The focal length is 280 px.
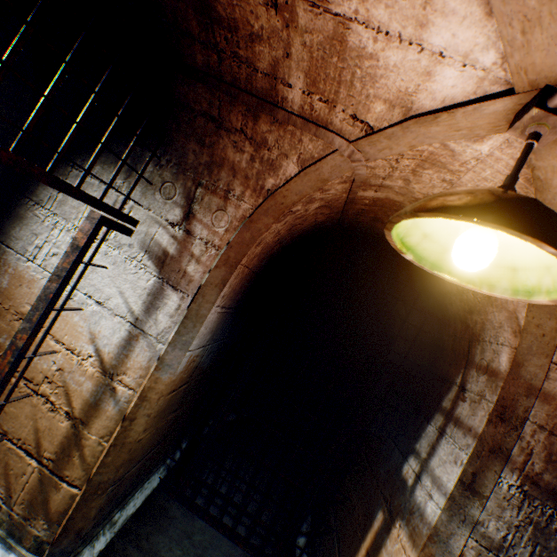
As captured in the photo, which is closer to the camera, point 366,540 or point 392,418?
point 366,540

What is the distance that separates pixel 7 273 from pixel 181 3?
1.91 metres

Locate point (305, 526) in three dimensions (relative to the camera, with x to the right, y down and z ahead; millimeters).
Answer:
(289, 2741, 3143)

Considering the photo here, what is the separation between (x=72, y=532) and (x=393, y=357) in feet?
10.3

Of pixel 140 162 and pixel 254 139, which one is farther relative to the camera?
pixel 140 162

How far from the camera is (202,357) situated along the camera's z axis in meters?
2.22

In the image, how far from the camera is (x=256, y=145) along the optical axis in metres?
1.51

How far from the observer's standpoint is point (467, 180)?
130 centimetres

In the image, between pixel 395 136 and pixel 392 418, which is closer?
pixel 395 136

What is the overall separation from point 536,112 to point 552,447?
164cm

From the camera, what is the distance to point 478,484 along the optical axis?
1.51m

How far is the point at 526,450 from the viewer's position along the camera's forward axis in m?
1.48

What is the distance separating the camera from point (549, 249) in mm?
559

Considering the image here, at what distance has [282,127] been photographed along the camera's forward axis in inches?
54.8

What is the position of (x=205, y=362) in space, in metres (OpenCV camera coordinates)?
(-0.62, 0.71, 2.41)

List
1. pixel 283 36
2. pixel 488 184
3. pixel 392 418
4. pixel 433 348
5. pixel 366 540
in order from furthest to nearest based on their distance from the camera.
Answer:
pixel 392 418
pixel 433 348
pixel 366 540
pixel 488 184
pixel 283 36

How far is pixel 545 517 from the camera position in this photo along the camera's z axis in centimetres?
144

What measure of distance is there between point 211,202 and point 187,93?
56 centimetres

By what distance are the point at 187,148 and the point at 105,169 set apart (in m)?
0.62

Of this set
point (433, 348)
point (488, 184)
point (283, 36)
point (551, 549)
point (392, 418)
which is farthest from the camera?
point (392, 418)

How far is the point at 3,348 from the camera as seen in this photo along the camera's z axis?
1816 millimetres

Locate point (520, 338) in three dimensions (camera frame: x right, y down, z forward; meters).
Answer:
(1.28, 0.32, 1.51)

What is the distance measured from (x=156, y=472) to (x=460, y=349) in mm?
2930
